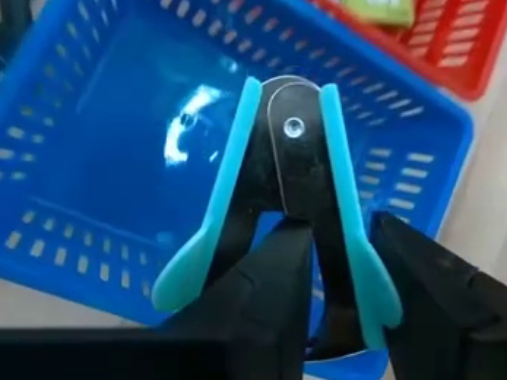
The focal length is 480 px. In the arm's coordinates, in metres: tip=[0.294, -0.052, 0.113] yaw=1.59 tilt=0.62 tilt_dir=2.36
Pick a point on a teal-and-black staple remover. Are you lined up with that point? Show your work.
Teal-and-black staple remover: at (294, 196)
Going straight down, the gripper lands at: (196, 205)
Error right in the picture ≈ -0.015 m (as if seen from straight overhead; perspective puts the point's pixel right of the landing spot)
Error up in the picture ≈ 0.008 m
Picture right, in the arm's axes = (cos(yaw), sin(yaw)) = (cos(1.59), sin(1.59)) = (-0.019, 1.000)
Picture up, in the arm's axes = (-sin(yaw), cos(yaw)) = (-1.000, -0.019)
Move = error right × picture right + error up × picture up = -0.015 × (-0.019, 1.000) + 0.008 × (-1.000, -0.019) = (-0.008, -0.015) m
New position = tip + move = (0.294, -0.052) + (-0.008, -0.015) = (0.286, -0.067) m
Length of the move = √((-0.008)² + (-0.015)²) = 0.017 m
Lined up (within 0.02 m)? 0.017 < 0.02, so yes
